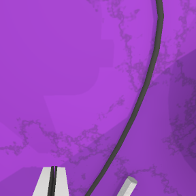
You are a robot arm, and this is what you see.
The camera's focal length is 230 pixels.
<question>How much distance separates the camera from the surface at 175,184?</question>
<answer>19.9 centimetres</answer>
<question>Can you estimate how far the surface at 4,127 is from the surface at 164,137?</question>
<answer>11.9 centimetres</answer>
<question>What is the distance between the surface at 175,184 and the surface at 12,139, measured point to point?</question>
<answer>13.7 centimetres</answer>
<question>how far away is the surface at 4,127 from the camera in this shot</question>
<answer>16.2 centimetres</answer>
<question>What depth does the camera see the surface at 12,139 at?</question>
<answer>16.6 centimetres</answer>
